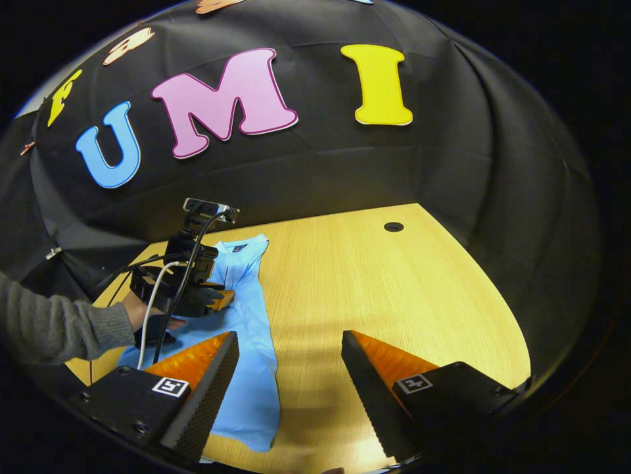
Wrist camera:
**Question:** how far away is point (x=271, y=400) from the camera in this shot
Measure in cm.
**Answer:** Maybe 18.0 centimeters.

**Question:** Calculate the distance from point (x=297, y=210) to point (x=264, y=264). Measure in cm.
**Answer:** Somewhere around 24.9 centimeters.

**Question:** If you measured straight from point (x=271, y=400) to point (x=266, y=249) with a ruler, what would you get (cm)?
**Answer:** That's roughly 40.7 centimeters.

**Question:** How far is point (x=264, y=264) from where the picture was taken (cm)?
**Answer:** Maybe 46.4 centimeters.

**Question:** Point (x=409, y=152) — depth (cm)?
**Answer:** Roughly 51.3 centimeters.

